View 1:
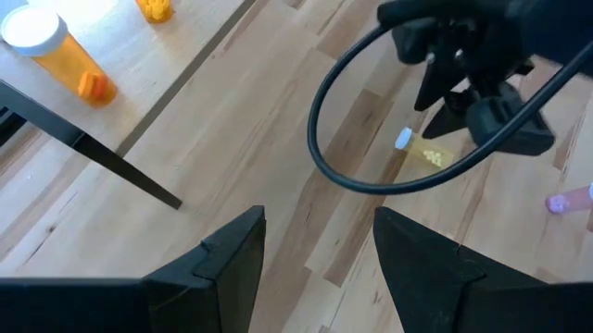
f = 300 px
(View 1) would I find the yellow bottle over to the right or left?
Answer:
Left.
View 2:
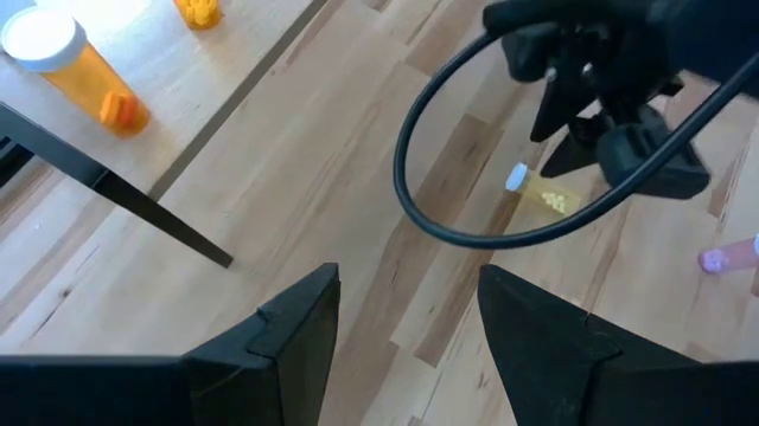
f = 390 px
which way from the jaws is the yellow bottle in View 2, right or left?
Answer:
Left.
